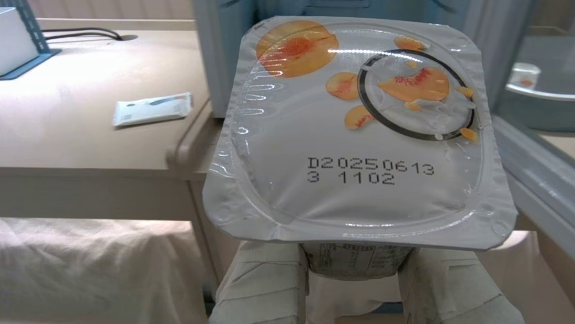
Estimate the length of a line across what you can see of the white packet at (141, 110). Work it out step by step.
Physical span ≈ 12.4 cm
Opposite edges: (113, 114), (192, 104)
Span in pixels = √((192 - 113)² + (114 - 104)²) = 80 px
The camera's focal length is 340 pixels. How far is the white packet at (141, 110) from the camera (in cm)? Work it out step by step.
Distance from the camera = focal length × physical span / span in pixels = 340 × 12.4 / 80 = 52.7 cm
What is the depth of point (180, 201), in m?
0.492
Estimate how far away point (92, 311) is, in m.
0.782
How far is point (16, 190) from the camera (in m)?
0.474
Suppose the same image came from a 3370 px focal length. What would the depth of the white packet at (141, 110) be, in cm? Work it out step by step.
Distance from the camera = focal length × physical span / span in pixels = 3370 × 12.4 / 80 = 522.4 cm
